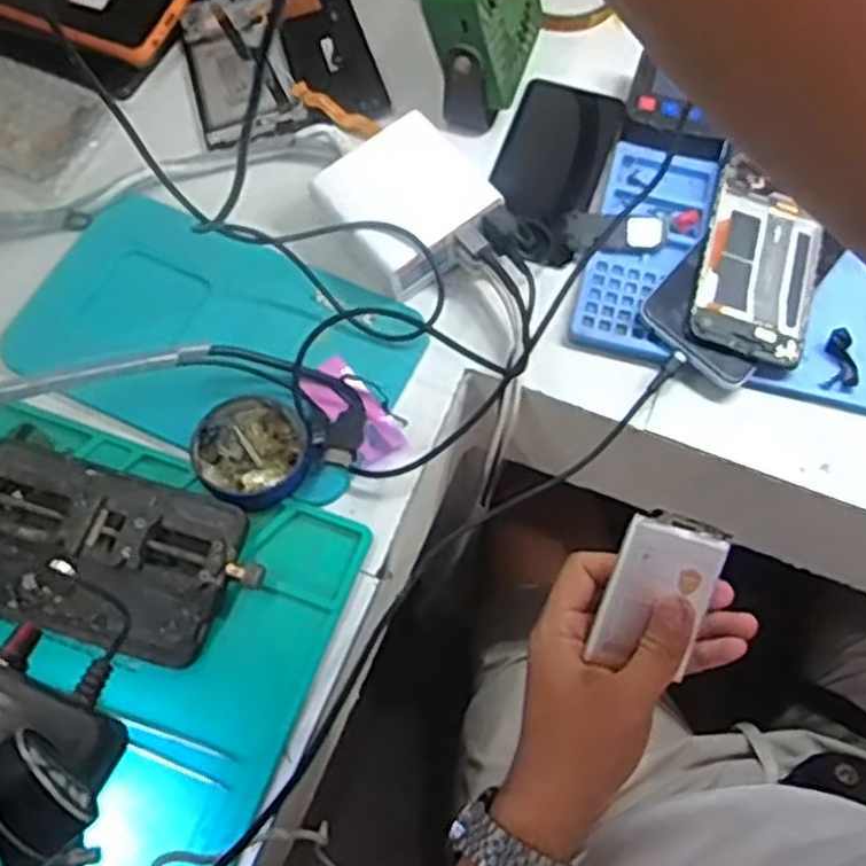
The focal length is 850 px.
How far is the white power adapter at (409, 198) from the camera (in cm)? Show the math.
Edges: (362, 143), (455, 262)
Actual span ≈ 9.4 cm
Span in pixels = sqrt((455 - 362)^2 + (262 - 143)^2) = 151 px
Distance = focal length * actual span / span in pixels = 850 * 9.4 / 151 = 52.9 cm
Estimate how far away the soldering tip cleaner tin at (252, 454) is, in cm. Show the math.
Edges: (189, 453), (313, 453)
Actual span ≈ 6.9 cm
Span in pixels = 313 - 189 = 124 px
Distance = focal length * actual span / span in pixels = 850 * 6.9 / 124 = 47.3 cm
